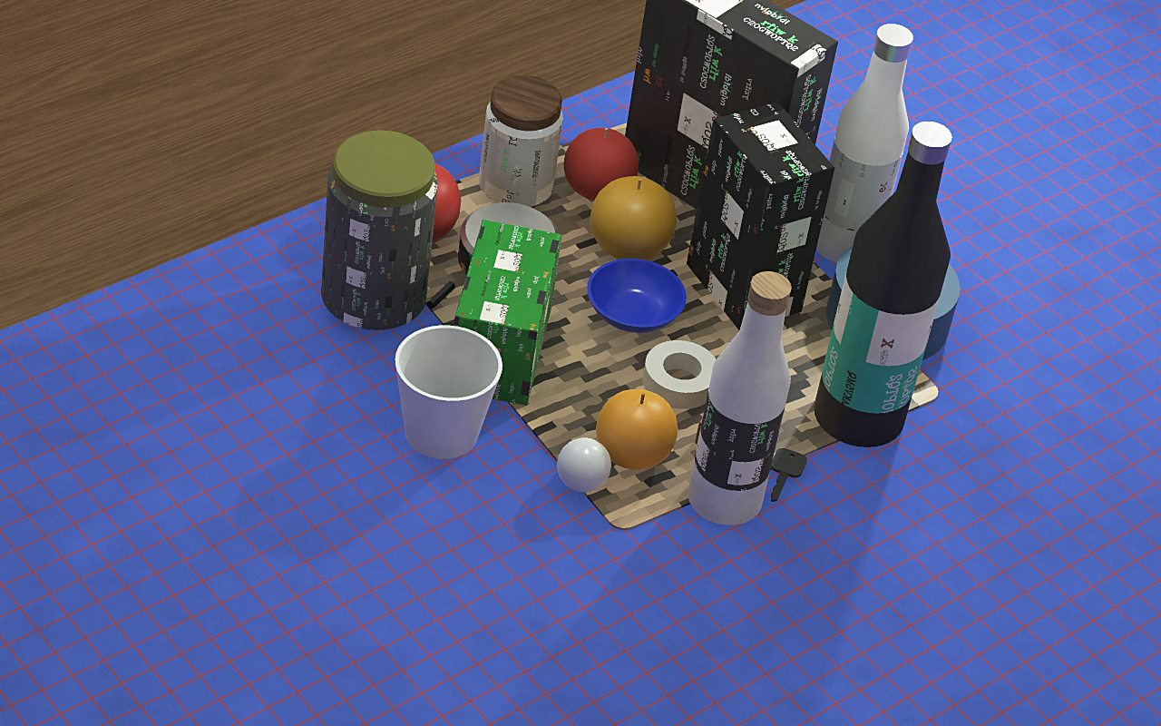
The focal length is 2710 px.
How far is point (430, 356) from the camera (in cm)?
216.6
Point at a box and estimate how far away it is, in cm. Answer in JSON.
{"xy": [758, 207], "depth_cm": 221.3}
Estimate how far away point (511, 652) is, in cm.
202.6
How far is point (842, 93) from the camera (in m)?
2.555
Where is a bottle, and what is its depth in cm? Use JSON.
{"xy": [867, 143], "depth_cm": 228.6}
